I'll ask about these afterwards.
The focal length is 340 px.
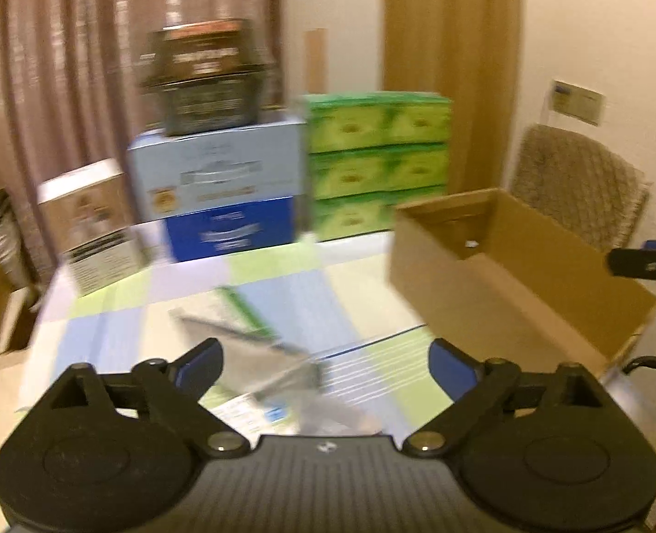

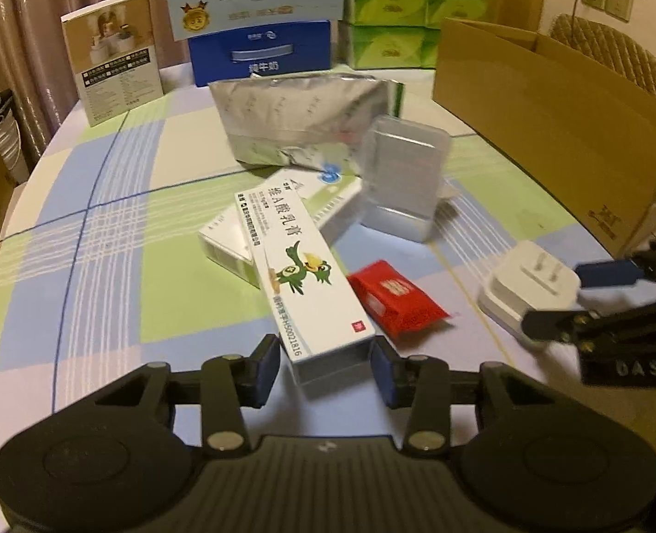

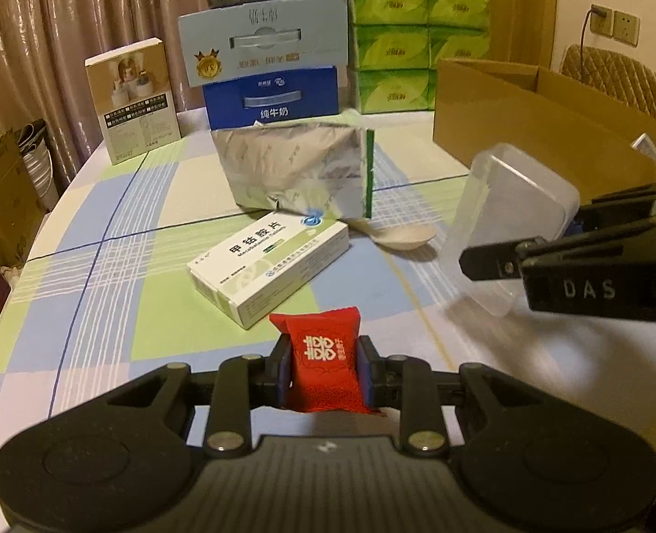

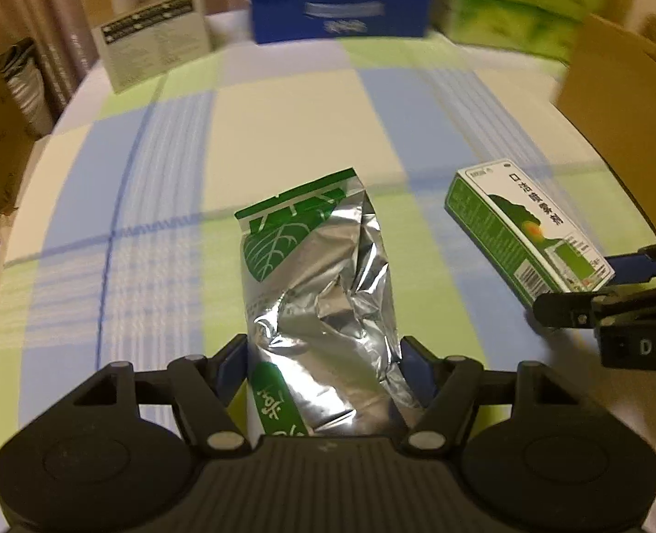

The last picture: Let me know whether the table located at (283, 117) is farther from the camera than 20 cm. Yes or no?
Yes
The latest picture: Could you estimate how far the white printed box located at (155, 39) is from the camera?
29.0 cm
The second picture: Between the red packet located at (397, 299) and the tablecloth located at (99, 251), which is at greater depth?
The tablecloth
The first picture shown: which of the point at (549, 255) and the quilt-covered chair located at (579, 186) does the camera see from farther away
The quilt-covered chair located at (579, 186)
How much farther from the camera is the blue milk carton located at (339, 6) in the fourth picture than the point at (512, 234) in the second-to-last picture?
17.6 cm
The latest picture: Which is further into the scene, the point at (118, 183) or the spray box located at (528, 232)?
The point at (118, 183)
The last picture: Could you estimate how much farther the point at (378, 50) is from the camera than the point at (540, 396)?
27.3 cm
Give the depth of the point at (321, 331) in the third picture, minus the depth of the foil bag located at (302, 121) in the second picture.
-10.1 cm
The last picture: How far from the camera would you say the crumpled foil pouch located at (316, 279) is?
13.6 cm
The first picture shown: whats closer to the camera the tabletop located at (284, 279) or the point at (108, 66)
The tabletop located at (284, 279)
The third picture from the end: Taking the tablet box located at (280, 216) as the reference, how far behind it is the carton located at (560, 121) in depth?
6.5 cm
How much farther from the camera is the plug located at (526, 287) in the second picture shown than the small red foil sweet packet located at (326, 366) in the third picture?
5.3 cm
